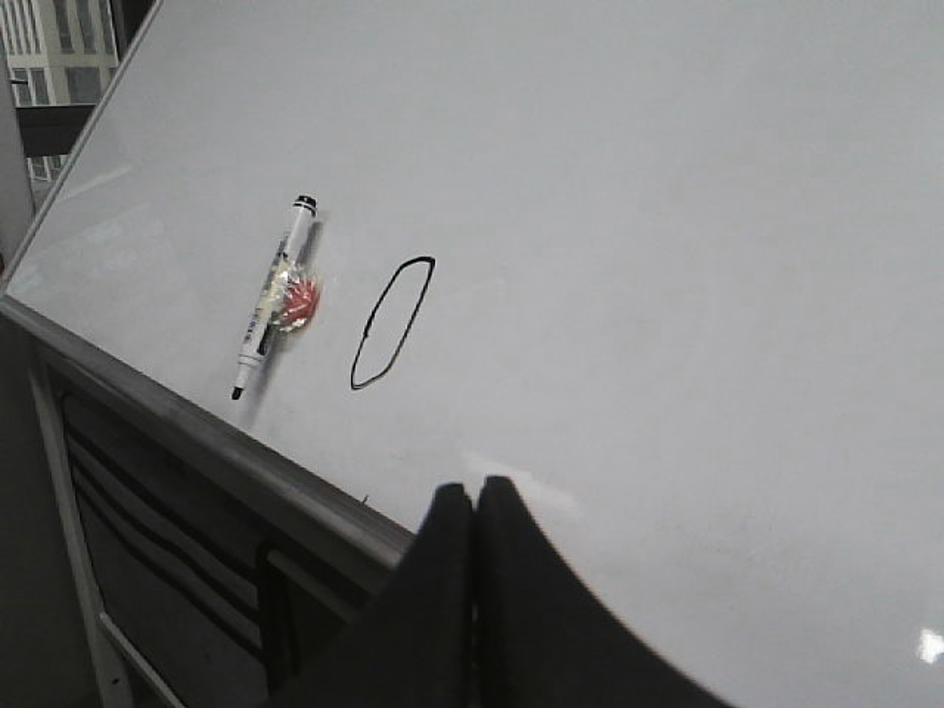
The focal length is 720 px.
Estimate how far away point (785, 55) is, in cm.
32.6
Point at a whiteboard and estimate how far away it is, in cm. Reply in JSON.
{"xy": [673, 205], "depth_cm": 33.2}
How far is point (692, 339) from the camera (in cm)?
30.5
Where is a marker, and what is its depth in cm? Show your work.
Position in the image: (260, 332)
Endpoints: (237, 399), (309, 196)
Apparent span = √((309 − 237)² + (399 − 196)²) = 215 px
Physical span ≈ 13.6 cm
Depth = focal length × physical span / apparent span = 720 × 13.6 / 215 = 45.5 cm
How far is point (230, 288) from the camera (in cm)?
51.3
